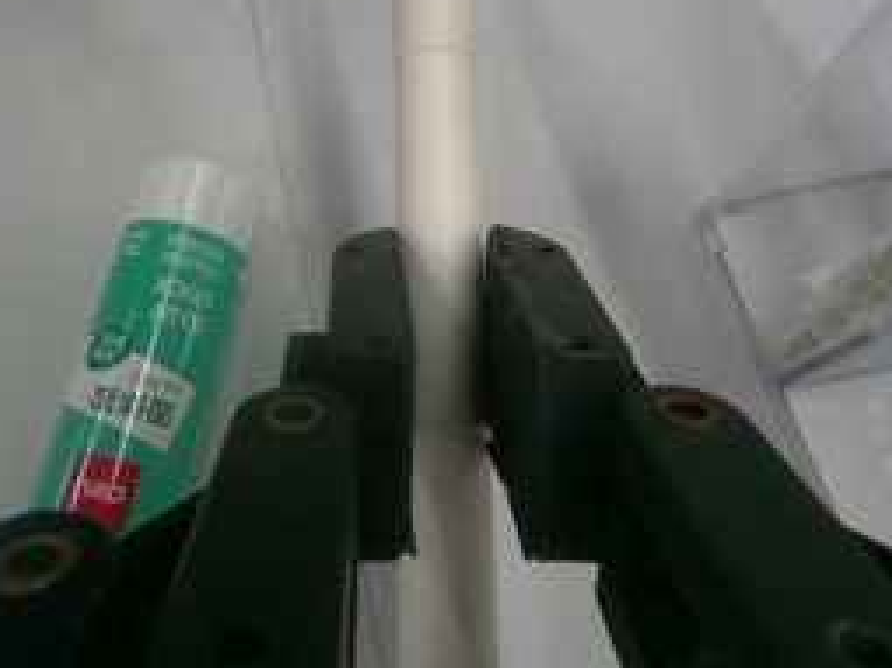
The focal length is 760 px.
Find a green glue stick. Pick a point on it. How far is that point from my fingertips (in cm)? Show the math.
Where the fingertips would meet: at (436, 295), depth: about 11.2 cm
Green glue stick: at (127, 435), depth: about 12.4 cm
Forward = object depth - fingertip depth = 12.4 - 11.2 = 1.2 cm
Right of the fingertips: about -4.9 cm
Down from the fingertips: about 2.4 cm
Straight-line distance = sqrt(forward^2 + right^2 + down^2) = sqrt(1.2^2 + (-4.9)^2 + 2.4^2) = 5.6 cm
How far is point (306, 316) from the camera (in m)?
0.159
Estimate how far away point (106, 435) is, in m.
0.123
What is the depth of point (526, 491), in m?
0.076
